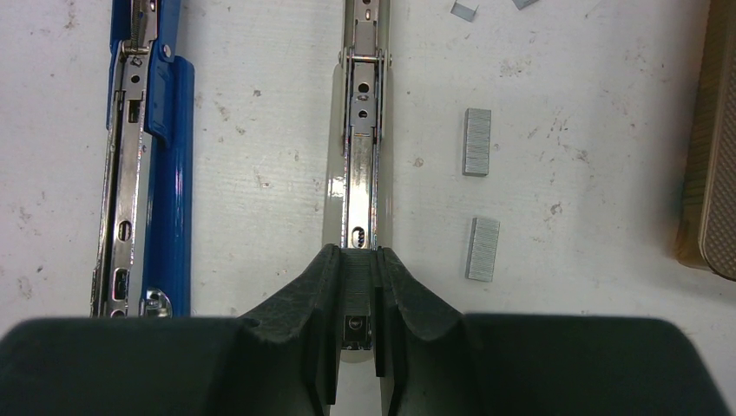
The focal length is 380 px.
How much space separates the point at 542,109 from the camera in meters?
0.21

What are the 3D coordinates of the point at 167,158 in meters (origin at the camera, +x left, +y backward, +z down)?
(0.099, -0.188, -0.025)

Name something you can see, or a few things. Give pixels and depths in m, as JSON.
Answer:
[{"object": "short silver staple strip", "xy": [354, 277], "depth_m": 0.148}, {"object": "grey stapler", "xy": [362, 130], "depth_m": 0.173}, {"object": "blue stapler", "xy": [143, 156], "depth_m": 0.170}]

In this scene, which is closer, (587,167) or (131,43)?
(131,43)

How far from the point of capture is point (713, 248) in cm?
15.1

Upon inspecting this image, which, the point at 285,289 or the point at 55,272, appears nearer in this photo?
the point at 285,289

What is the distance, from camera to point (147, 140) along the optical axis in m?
0.17

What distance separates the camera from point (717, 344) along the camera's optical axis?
0.20 m

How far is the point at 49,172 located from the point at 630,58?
324 mm

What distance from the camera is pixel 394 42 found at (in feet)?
0.68

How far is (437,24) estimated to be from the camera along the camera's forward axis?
0.21m

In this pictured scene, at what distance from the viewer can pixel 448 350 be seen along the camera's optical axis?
4.0 cm

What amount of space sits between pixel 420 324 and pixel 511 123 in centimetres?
16.5

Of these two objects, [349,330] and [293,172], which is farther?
[293,172]

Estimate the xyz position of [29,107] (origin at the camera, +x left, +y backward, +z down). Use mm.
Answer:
(179, -198, -53)

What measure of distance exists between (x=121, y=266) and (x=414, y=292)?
0.14 metres

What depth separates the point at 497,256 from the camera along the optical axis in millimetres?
198

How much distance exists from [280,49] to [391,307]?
171 millimetres
